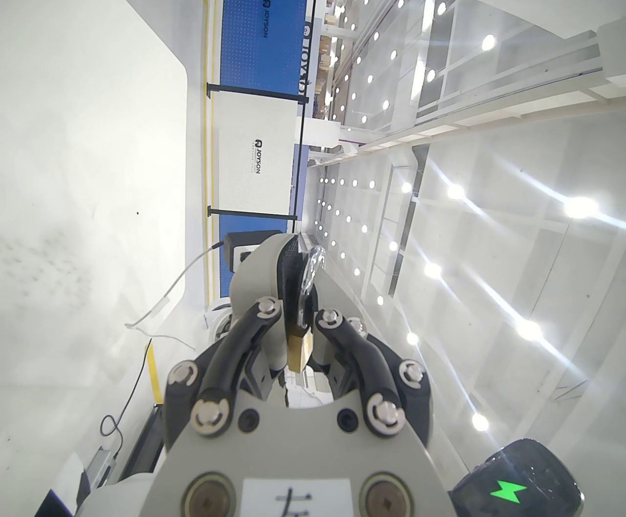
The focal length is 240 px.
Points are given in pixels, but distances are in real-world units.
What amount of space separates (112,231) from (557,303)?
15.827ft

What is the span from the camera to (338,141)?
22.335 feet

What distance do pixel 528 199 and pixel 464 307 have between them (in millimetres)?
2172

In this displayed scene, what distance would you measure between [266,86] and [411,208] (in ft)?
15.27

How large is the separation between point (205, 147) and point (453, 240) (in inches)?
187.90

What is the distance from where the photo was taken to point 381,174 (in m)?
6.90

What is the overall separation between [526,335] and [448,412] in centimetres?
244.0

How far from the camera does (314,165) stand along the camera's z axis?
8.44 metres

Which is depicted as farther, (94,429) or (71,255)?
(94,429)

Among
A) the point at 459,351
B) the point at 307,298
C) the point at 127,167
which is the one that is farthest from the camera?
the point at 459,351

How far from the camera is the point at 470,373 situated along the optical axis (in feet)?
14.14

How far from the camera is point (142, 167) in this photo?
0.40 meters

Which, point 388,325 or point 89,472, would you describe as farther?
point 388,325

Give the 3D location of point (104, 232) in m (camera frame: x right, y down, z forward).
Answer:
(-0.285, -0.037, 0.321)

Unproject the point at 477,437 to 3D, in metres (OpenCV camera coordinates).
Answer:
(3.233, 3.363, 4.092)

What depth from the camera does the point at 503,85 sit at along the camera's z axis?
3.63m

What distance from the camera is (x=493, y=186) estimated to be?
395.6 centimetres

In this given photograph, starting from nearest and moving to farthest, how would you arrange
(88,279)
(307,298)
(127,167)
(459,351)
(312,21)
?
(307,298)
(88,279)
(127,167)
(312,21)
(459,351)

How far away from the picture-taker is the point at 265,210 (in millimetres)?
3007

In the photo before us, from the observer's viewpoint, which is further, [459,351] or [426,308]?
[426,308]

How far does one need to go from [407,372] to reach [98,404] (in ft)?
1.54

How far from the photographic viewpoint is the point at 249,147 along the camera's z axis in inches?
106.56

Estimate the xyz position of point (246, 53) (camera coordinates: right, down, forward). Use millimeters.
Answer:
(-615, -2166, 2371)
